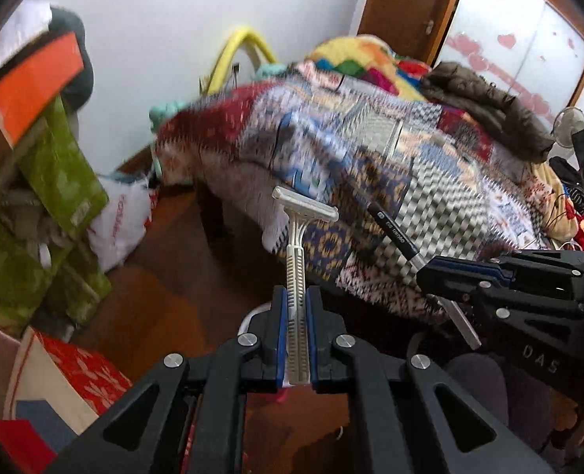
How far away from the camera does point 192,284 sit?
702mm

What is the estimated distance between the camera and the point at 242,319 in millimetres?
665

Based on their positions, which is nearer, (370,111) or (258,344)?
(258,344)

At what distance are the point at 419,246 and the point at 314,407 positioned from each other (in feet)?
1.676

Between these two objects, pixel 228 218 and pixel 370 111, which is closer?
pixel 370 111

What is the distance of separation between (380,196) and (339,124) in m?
0.166

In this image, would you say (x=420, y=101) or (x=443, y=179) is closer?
(x=443, y=179)

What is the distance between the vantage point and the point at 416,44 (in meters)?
1.812

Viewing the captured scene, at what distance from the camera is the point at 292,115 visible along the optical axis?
35.8 centimetres

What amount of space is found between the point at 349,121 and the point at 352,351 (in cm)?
47.9

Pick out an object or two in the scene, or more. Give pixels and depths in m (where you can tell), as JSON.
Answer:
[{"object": "white disposable razor", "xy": [298, 235], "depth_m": 0.140}, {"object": "patchwork quilt", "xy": [396, 156], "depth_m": 0.423}, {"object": "pen", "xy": [396, 231], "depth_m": 0.154}, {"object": "brown jacket", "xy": [486, 94]}, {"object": "floor", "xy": [180, 278], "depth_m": 0.706}, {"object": "white plastic bag", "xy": [116, 219], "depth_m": 0.624}]

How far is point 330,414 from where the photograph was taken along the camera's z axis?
21.06 inches

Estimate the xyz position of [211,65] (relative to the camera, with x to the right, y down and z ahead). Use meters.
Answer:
(-0.420, -0.880, 0.962)

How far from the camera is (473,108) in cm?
53.8

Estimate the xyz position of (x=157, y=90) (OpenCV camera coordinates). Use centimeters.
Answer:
(-59.6, -64.0, 79.4)

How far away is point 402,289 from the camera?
40.0cm

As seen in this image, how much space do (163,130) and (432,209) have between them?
55.3cm

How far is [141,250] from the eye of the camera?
0.732 m
